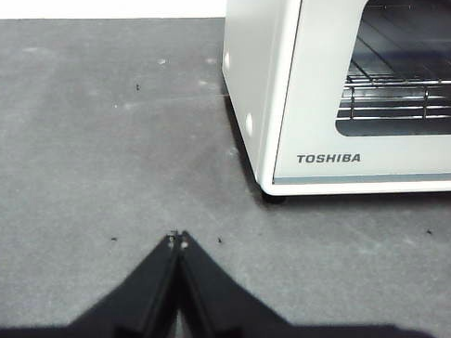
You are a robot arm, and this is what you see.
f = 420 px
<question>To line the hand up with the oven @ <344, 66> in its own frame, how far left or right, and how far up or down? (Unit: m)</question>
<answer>0.091 m right; 0.038 m up</answer>
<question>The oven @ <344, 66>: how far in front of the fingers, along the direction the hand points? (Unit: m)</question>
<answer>0.132 m</answer>
